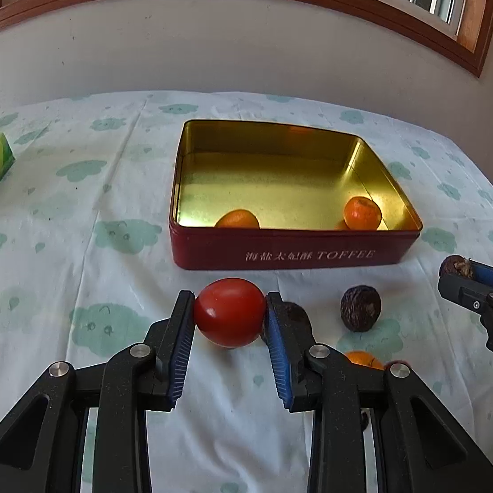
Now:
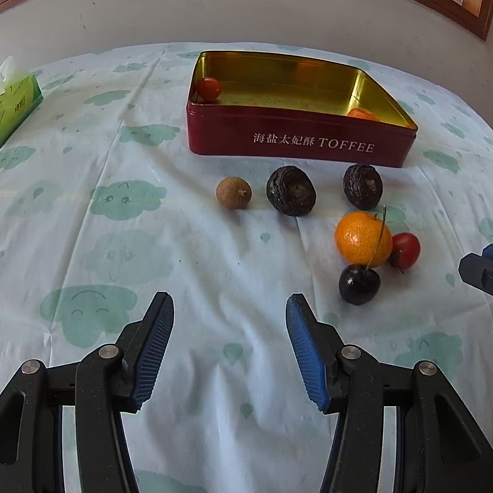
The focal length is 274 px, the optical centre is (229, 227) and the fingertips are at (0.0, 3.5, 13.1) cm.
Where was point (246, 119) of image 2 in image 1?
[238, 238]
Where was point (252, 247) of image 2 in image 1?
[245, 391]
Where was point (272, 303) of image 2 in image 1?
[265, 447]
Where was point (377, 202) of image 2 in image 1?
[374, 322]
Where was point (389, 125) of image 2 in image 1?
[392, 231]
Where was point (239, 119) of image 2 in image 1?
[229, 238]
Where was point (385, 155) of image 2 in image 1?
[385, 256]
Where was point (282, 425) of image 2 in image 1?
out of view
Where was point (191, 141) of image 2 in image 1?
[175, 254]
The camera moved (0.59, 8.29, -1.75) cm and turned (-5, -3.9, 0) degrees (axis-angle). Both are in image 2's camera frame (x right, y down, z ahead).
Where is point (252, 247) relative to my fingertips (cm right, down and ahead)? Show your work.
Match in image 1: (245, 391)
Lens distortion: too large to triangulate
Depth by eye: about 18.7 cm
Right of the camera = (x - centre x) * depth / focal length = (252 - 229) * 18.7 / 274 = 1.6 cm
Down from the camera = (y - centre y) * depth / focal length = (247 - 227) * 18.7 / 274 = 1.4 cm
Offset = (right, down, depth) - fingertips = (1.6, 1.4, 18.7) - (0.0, 3.5, 13.1) = (1.6, -2.1, 5.6) cm
Between the fingers? no
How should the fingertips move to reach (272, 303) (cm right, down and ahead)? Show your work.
Match in image 1: (265, 447)
Lens distortion: too large to triangulate
Depth by eye: about 16.2 cm
Right of the camera: about 2.6 cm
Down from the camera: about 4.7 cm
Offset = (right, down, depth) - fingertips = (2.6, 4.7, 16.2) - (0.0, 3.5, 13.1) = (2.6, 1.2, 3.1) cm
Between the fingers? no
